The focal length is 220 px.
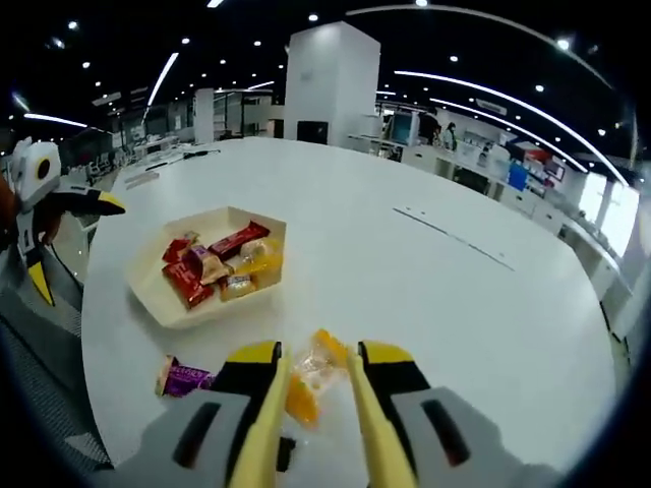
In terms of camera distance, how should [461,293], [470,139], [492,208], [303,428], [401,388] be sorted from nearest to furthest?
[401,388] < [303,428] < [461,293] < [492,208] < [470,139]

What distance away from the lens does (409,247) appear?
317 mm

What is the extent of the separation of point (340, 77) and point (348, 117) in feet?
2.040

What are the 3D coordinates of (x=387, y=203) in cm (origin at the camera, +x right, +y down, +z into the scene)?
(14.8, -10.4, 45.9)

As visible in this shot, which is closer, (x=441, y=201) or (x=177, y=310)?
(x=177, y=310)

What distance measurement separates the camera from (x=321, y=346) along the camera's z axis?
172mm

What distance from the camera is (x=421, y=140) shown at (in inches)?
106.39

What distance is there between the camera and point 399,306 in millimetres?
217

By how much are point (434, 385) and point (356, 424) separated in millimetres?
77

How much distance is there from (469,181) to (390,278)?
118.98 inches

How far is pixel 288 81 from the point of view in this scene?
2618mm

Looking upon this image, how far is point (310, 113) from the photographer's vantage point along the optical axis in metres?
2.646

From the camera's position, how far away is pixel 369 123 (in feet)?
7.563

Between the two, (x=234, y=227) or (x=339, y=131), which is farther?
(x=339, y=131)

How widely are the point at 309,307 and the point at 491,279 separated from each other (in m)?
0.289

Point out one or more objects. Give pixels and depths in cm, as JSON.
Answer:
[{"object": "tray", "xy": [152, 289], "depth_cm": 19.2}, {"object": "candy", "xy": [314, 382], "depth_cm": 13.7}]

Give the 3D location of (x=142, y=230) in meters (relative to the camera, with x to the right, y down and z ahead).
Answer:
(-0.338, -0.037, 0.301)

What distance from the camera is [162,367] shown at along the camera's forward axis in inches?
4.99
